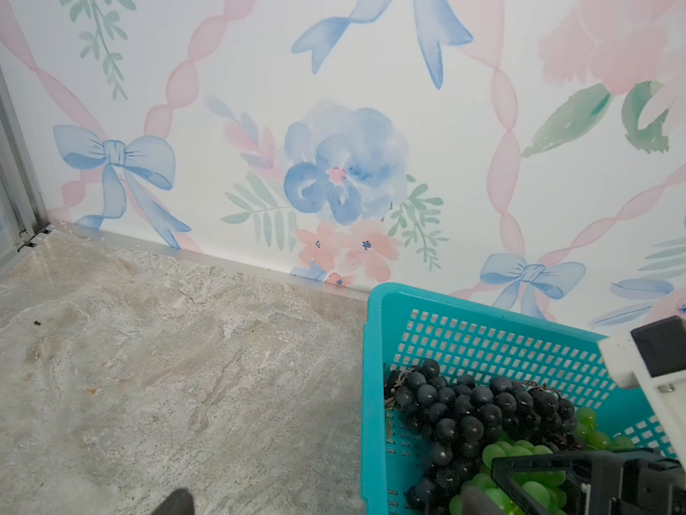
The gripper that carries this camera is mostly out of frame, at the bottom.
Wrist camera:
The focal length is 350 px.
What is the Euclidean distance from the gripper fingertips to the grapes at 476,410?
(A) 2085 mm (B) 521 mm (C) 1043 mm (D) 261 mm
Answer:
(D) 261 mm
